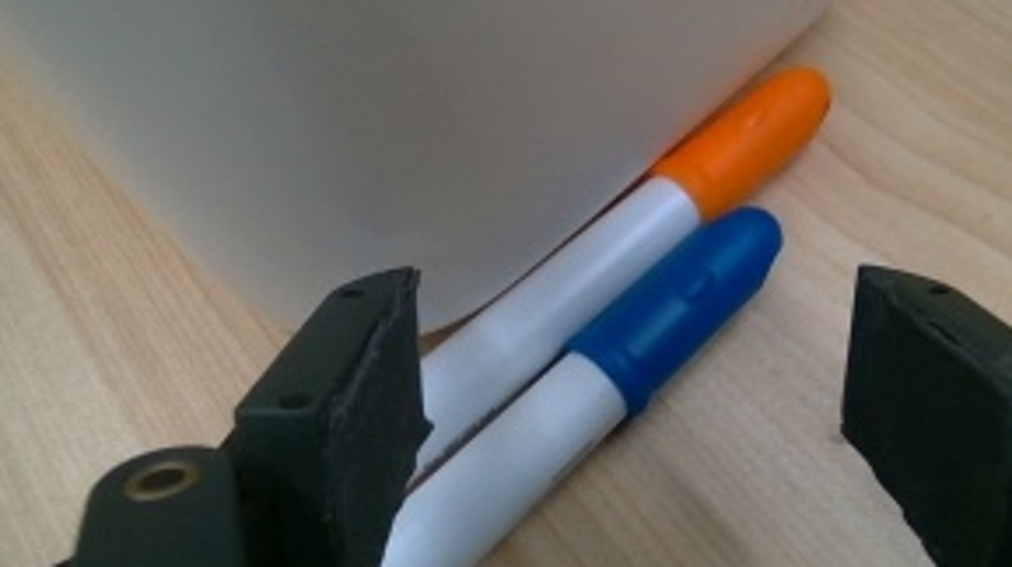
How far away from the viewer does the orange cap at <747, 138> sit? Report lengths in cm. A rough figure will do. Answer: 15 cm.
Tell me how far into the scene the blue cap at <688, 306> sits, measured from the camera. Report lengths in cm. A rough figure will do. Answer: 13 cm.
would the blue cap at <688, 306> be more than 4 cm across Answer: No.
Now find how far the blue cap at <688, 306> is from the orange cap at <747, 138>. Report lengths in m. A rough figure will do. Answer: 0.04 m.
